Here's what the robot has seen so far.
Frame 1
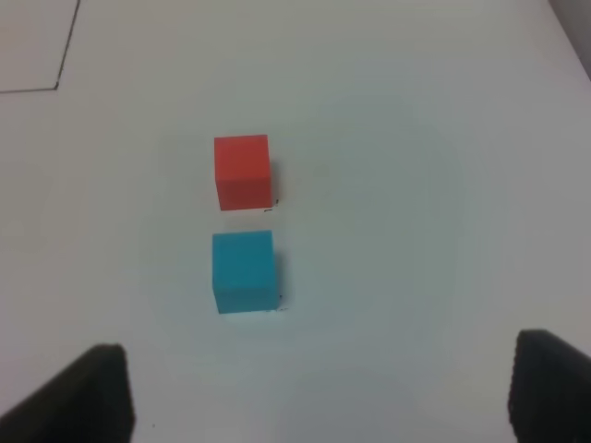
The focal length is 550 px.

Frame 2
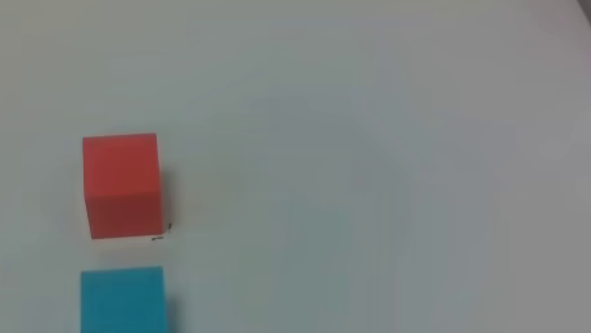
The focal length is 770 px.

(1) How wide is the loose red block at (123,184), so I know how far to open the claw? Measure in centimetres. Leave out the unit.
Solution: 4.1
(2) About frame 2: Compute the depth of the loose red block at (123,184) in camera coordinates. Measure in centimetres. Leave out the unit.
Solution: 40.2
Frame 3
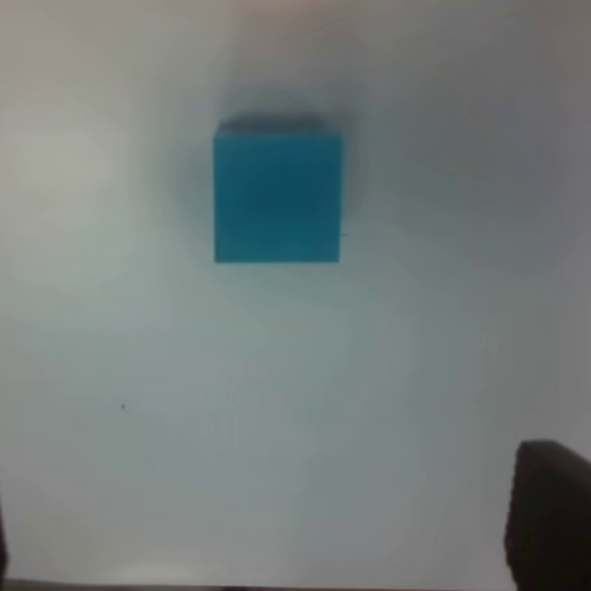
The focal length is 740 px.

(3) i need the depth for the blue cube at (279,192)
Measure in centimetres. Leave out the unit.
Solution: 23.0
